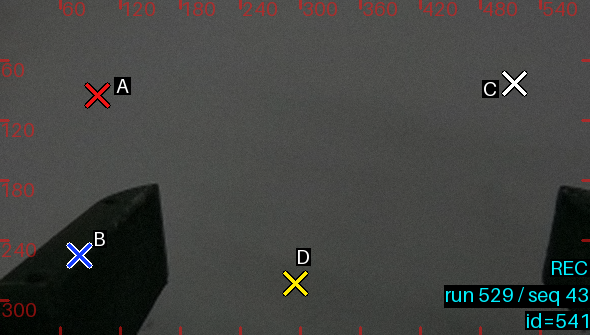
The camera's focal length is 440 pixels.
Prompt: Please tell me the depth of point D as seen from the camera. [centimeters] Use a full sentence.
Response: Relative to the camera, point D sits at a depth of 12.2 centimetres.

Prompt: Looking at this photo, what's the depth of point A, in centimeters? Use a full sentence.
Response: Point A appears at a camera distance of 17.1 centimetres.

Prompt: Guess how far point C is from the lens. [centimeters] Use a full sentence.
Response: The distance from the camera to point C is 16.4 centimetres.

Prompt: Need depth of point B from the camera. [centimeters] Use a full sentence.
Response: Point B sits 6.6 centimetres from the camera.

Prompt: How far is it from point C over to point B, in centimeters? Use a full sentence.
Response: distance from point C to point B is roughly 15.9 centimetres

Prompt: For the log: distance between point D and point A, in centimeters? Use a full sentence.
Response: The distance from point D to point A is 10.8 centimetres.

